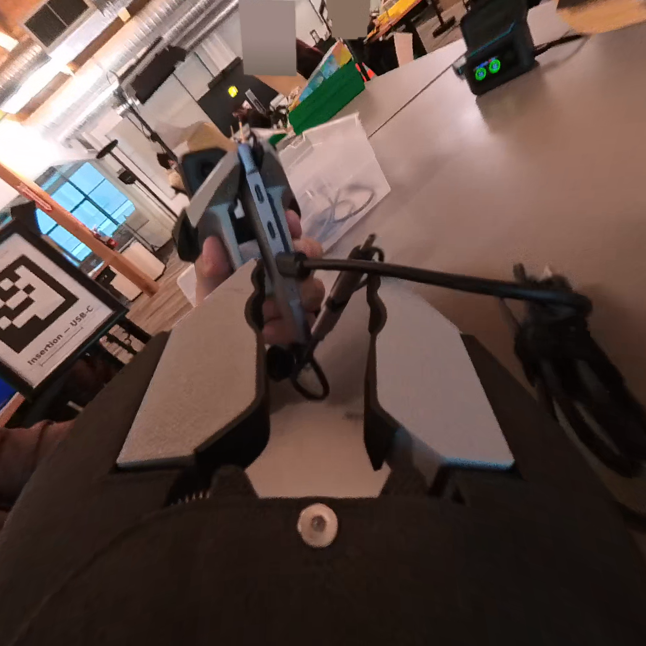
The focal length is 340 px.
what's the real distance the surface at x=446, y=195 to the surface at x=381, y=352
Tell me briefly. Answer: Roughly 30.7 centimeters in a straight line.
The surface at x=560, y=142 is it farther from camera than the surface at x=484, y=457? True or false? Answer: True.
How far are the surface at x=484, y=457 and the surface at x=252, y=331 from each other? Tell me briefly. Answer: Around 6.0 centimeters.
Estimate the camera's range to the surface at x=381, y=352. Tell me briefly. Answer: About 8.7 centimeters from the camera.
